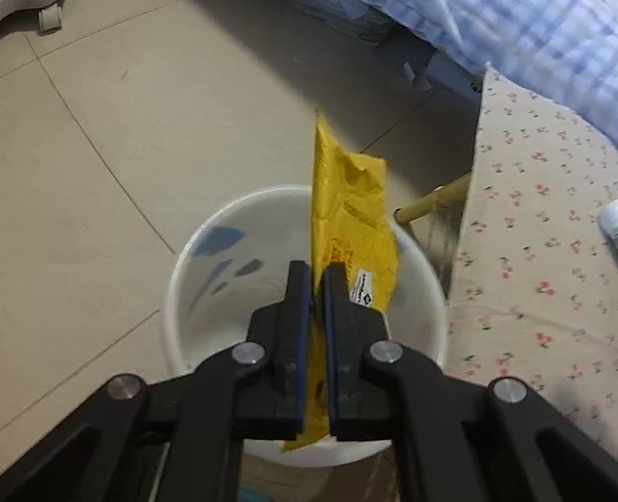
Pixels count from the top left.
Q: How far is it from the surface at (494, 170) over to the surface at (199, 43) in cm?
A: 67.3 centimeters
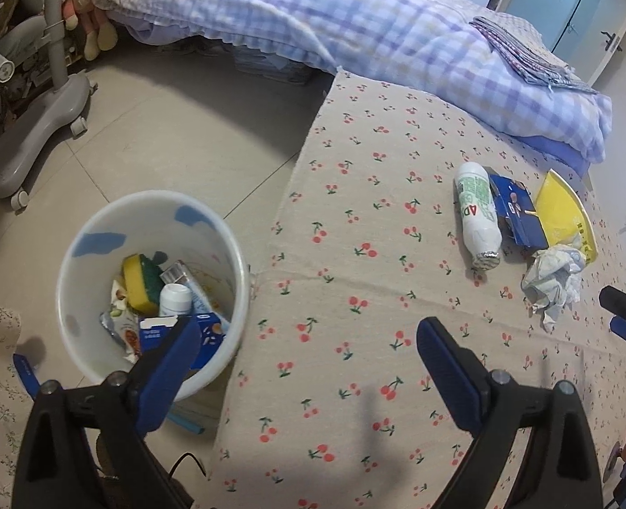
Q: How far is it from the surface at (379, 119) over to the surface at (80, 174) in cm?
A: 78.1 centimeters
